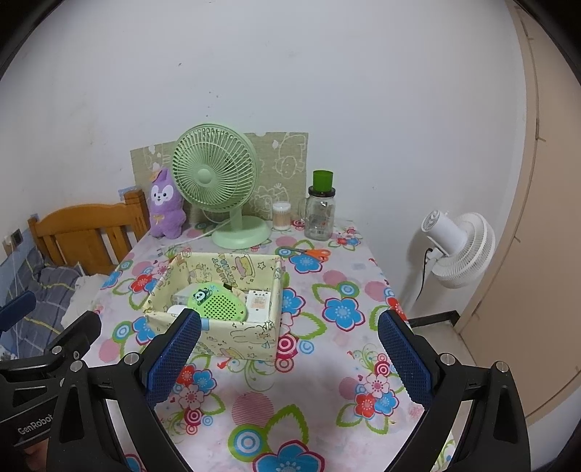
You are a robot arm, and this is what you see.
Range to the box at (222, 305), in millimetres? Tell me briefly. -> Estimated at 331 millimetres.
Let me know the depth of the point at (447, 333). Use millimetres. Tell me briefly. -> I'd estimate 1100 millimetres.
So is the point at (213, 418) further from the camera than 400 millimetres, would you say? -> No
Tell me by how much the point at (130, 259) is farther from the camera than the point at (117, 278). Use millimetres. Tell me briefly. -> Estimated 72 millimetres.
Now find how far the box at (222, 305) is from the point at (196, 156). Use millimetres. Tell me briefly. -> Estimated: 316 millimetres.
